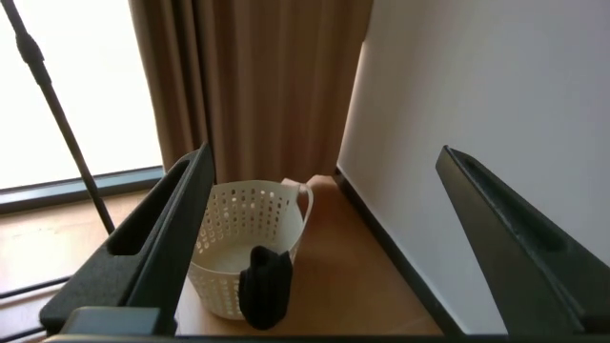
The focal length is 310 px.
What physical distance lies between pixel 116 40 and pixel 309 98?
30.09 inches

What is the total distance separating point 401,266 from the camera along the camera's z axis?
3.827 feet

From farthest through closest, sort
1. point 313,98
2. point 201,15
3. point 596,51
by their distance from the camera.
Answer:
point 313,98, point 201,15, point 596,51

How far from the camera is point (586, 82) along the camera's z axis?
572mm

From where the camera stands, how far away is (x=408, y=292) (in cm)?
110.8

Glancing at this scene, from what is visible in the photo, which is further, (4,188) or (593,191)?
(4,188)

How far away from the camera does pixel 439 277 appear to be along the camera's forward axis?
1.031 meters

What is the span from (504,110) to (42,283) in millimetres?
1536

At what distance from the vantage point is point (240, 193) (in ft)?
3.584

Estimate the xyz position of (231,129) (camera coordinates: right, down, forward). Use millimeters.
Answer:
(-289, -168, 1217)

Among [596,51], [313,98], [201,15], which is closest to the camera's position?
[596,51]

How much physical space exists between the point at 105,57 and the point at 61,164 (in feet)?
1.823

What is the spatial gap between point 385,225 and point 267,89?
2.386 ft

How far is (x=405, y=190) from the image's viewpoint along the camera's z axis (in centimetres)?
112.1

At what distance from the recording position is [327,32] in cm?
116.0

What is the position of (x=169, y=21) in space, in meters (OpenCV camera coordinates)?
(-0.405, -0.450, 0.913)

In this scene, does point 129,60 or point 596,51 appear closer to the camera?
point 596,51

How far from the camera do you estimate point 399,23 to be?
99.0 cm

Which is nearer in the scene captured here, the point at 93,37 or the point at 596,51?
the point at 596,51

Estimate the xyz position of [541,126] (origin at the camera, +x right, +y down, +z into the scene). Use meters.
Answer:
(0.513, -0.098, 0.658)

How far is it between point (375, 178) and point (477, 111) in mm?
553

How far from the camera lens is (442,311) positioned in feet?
3.308

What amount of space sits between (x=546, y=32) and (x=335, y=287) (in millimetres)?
937
